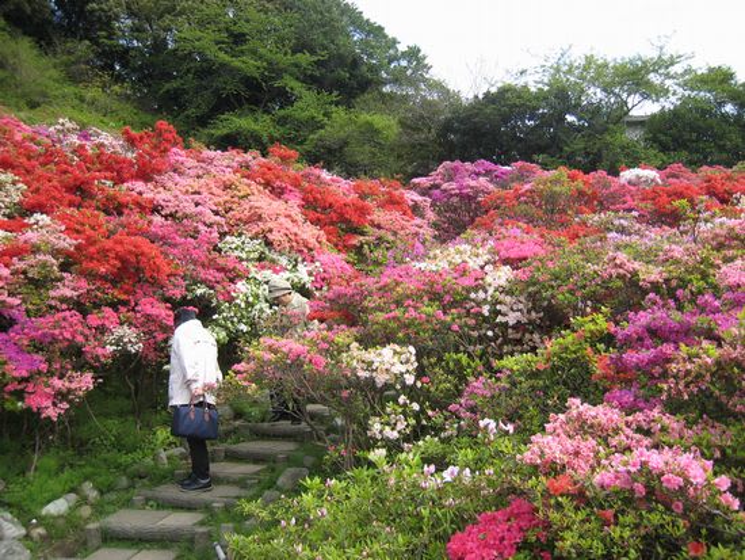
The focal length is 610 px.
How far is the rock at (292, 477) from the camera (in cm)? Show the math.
Edges: (280, 490), (303, 467)
Actual size ≈ 27.2 cm
Apparent size = √((303 - 280)² + (490 - 467)²) = 33 px
Distance = focal length × actual size / apparent size = 610 × 27.2 / 33 = 502.8 cm
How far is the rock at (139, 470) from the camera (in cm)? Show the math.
Edges: (128, 475), (153, 465)
Actual size ≈ 25.0 cm
Apparent size = √((153 - 128)² + (475 - 465)²) = 27 px
Distance = focal length × actual size / apparent size = 610 × 25.0 / 27 = 564.8 cm
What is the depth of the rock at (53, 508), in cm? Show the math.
Edges: (41, 515), (69, 503)
Actual size ≈ 25.8 cm
Apparent size = √((69 - 41)² + (515 - 503)²) = 30 px
Distance = focal length × actual size / apparent size = 610 × 25.8 / 30 = 524.6 cm
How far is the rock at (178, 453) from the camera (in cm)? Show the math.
Edges: (165, 452), (188, 452)
Actual size ≈ 22.7 cm
Apparent size = 188 - 165 = 23 px
Distance = focal length × actual size / apparent size = 610 × 22.7 / 23 = 602.0 cm
